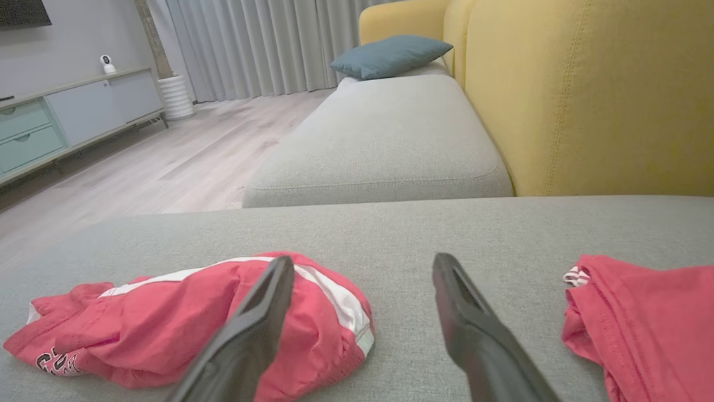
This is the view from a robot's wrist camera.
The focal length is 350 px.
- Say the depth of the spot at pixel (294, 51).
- 373.0 centimeters.
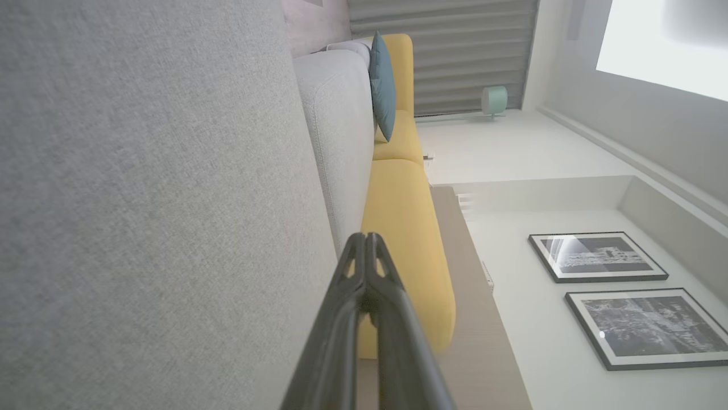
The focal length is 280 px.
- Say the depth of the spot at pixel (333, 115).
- 65.6 centimeters.
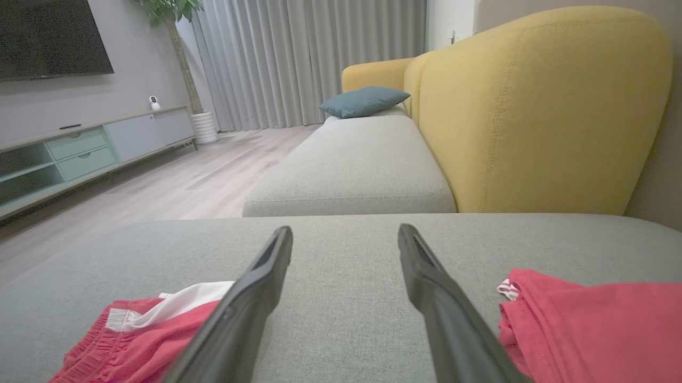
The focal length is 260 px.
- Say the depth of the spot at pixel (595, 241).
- 33.8 centimeters.
